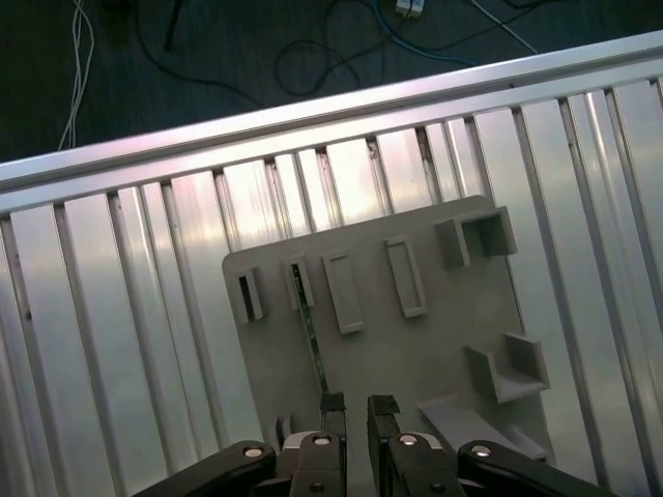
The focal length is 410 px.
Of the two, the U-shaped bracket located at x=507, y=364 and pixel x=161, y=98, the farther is pixel x=161, y=98.
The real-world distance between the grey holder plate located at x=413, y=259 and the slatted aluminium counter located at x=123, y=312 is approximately 9 inches.
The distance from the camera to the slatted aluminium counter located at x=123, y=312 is 12 inches.
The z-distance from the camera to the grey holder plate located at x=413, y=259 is 12 inches.
